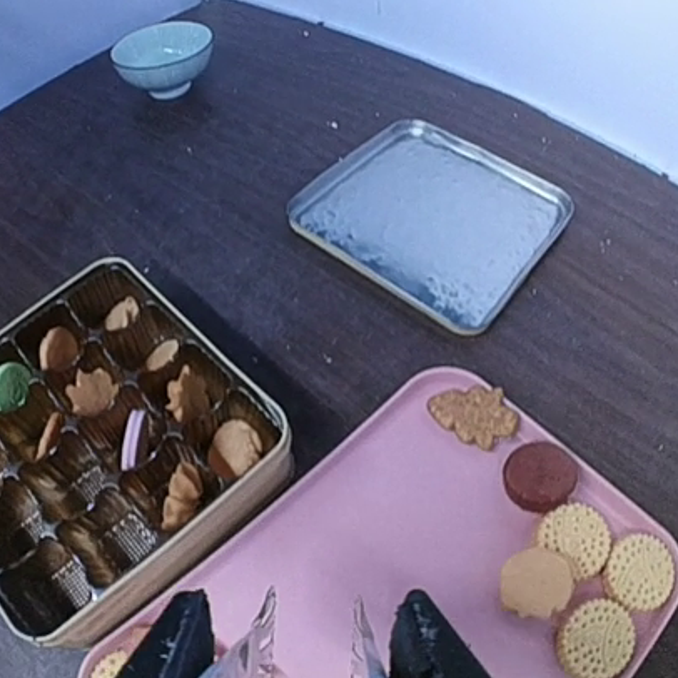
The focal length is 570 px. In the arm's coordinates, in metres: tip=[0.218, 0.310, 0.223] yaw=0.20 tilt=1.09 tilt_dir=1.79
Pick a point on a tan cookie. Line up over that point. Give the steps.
Tan cookie: pixel (638, 576)
Going straight down, the gripper lands at: (322, 669)
Error right in the image ≈ 0.183 m
Error up in the image ≈ 0.027 m
Image right, in the arm's axes = (cos(yaw), sin(yaw)) = (cos(0.20), sin(0.20)) = (0.980, 0.199)
Image up, in the arm's axes = (-sin(yaw), cos(yaw)) = (-0.199, 0.980)
Move = error right · image right + error up · image up = 0.183 · (0.980, 0.199) + 0.027 · (-0.199, 0.980) = (0.174, 0.063) m
New position = tip + move = (0.218, 0.310) + (0.174, 0.063) = (0.392, 0.373) m
Length of the move = √(0.174² + 0.063²) = 0.185 m
Lined up before the move (within 0.02 m)? 0.185 ≥ 0.02, so no
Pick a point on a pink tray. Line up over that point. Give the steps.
Pink tray: pixel (404, 510)
Going straight down, the gripper lands at: (322, 669)
Error right in the image ≈ 0.049 m
Error up in the image ≈ 0.088 m
Image right, in the arm's axes = (cos(yaw), sin(yaw)) = (cos(0.20), sin(0.20)) = (0.980, 0.199)
Image up, in the arm's axes = (-sin(yaw), cos(yaw)) = (-0.199, 0.980)
Move = error right · image right + error up · image up = 0.049 · (0.980, 0.199) + 0.088 · (-0.199, 0.980) = (0.031, 0.096) m
New position = tip + move = (0.218, 0.310) + (0.031, 0.096) = (0.249, 0.406) m
Length of the move = √(0.031² + 0.096²) = 0.101 m
Lined up before the move (within 0.02 m)? 0.101 ≥ 0.02, so no
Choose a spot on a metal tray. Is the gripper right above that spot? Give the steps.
Metal tray: pixel (426, 212)
Going straight down, the gripper lands at: (322, 669)
Error right in the image ≈ 0.096 m
Error up in the image ≈ 0.326 m
Image right, in the arm's axes = (cos(yaw), sin(yaw)) = (cos(0.20), sin(0.20)) = (0.980, 0.199)
Image up, in the arm's axes = (-sin(yaw), cos(yaw)) = (-0.199, 0.980)
Move = error right · image right + error up · image up = 0.096 · (0.980, 0.199) + 0.326 · (-0.199, 0.980) = (0.029, 0.339) m
New position = tip + move = (0.218, 0.310) + (0.029, 0.339) = (0.247, 0.649) m
Length of the move = √(0.029² + 0.339²) = 0.340 m
Lined up (within 0.02 m)? 0.340 ≥ 0.02, so no
